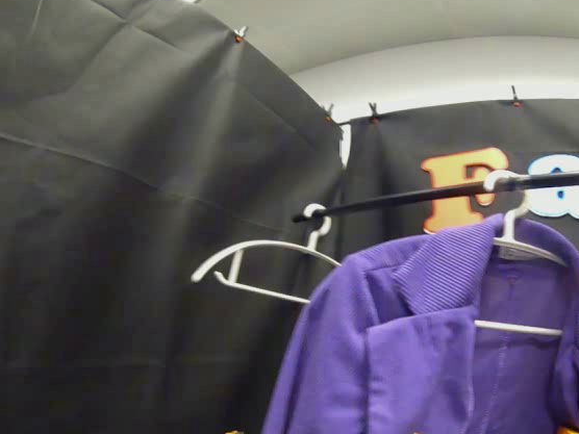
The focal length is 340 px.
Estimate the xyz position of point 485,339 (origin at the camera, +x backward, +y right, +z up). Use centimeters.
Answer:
(-25.8, 18.8, -12.7)

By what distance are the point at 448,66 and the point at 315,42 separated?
35.47 inches

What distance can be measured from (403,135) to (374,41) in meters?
1.353

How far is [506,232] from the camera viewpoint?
288mm

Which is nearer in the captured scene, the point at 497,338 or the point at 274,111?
the point at 497,338

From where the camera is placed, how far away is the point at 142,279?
1.871ft

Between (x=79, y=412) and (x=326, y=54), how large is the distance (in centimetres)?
251.8

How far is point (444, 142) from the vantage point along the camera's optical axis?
0.982m

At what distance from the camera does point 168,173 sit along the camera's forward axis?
2.145 feet

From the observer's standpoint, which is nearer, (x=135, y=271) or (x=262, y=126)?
(x=135, y=271)

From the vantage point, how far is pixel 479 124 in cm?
92.5

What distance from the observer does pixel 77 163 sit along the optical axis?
497 mm

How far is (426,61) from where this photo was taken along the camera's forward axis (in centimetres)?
176.2

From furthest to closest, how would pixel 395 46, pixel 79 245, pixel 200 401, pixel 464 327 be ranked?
pixel 395 46 → pixel 200 401 → pixel 79 245 → pixel 464 327

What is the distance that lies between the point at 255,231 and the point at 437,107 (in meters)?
0.812

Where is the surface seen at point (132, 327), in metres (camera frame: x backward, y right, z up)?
(-0.532, -0.294, -0.211)

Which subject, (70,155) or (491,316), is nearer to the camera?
(491,316)

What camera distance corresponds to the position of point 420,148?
1.032m

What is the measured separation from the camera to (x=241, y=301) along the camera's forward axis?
0.756m

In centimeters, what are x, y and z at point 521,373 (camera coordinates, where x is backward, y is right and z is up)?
(-23.1, 22.5, -16.2)

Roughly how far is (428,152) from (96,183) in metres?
0.935

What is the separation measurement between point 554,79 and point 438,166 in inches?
44.59

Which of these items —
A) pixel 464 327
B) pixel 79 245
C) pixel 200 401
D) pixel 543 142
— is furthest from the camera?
pixel 543 142
